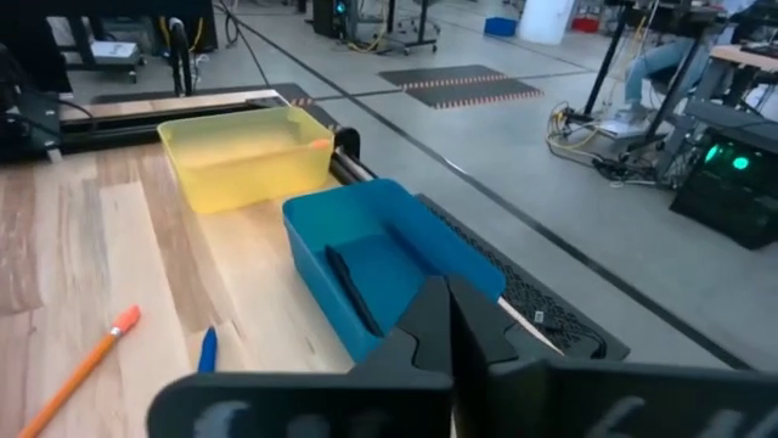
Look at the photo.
1. Suppose the lens faces north horizontally: is the yellow bin at (252, 158) more to the west or east of the image centre?
west
2. If this photo were rotated 360 degrees, which side would the yellow bin at (252, 158) be on, right or left?
left
